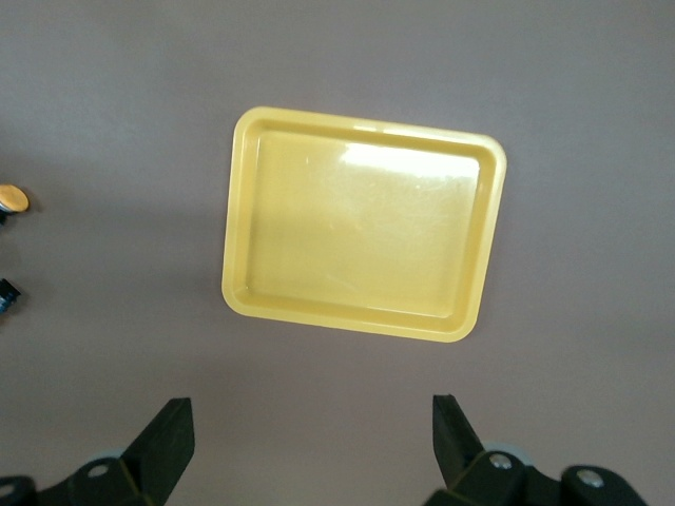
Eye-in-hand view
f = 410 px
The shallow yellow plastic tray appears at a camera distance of 532 millimetres.
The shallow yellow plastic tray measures 329 millimetres across.
